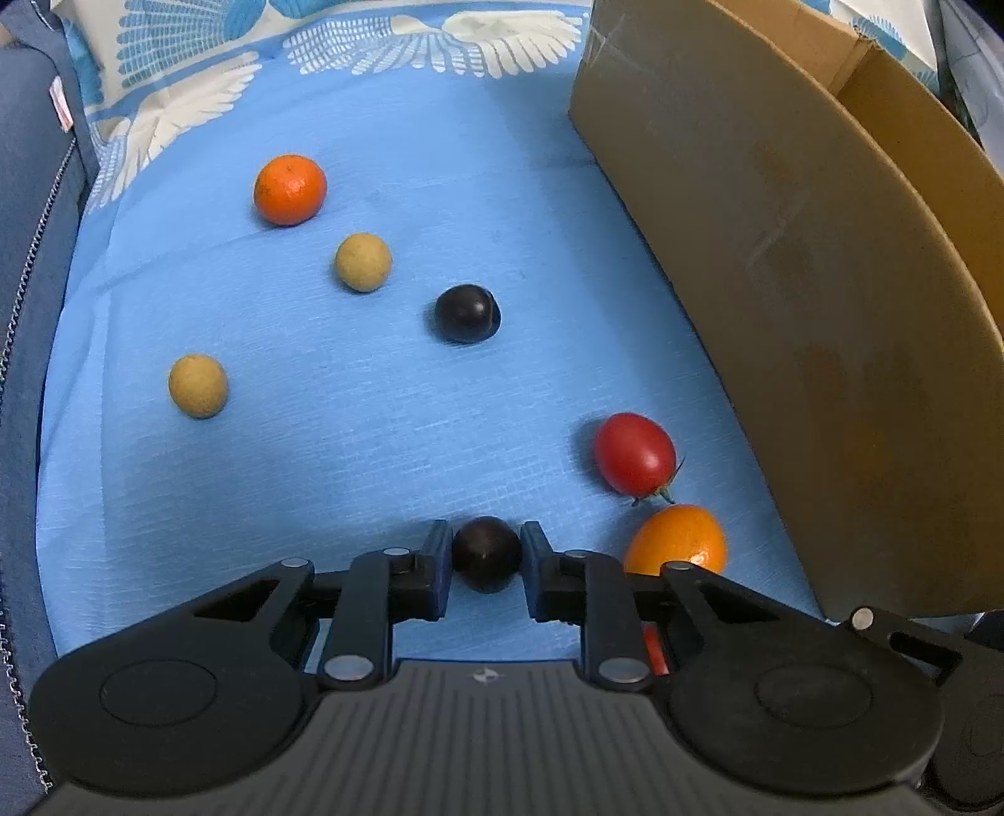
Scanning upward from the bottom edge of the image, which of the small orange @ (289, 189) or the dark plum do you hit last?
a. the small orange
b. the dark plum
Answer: a
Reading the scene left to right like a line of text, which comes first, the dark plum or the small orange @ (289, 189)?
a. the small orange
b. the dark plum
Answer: a
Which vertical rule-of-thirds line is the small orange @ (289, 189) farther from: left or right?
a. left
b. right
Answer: b
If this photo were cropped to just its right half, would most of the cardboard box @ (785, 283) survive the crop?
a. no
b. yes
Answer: b
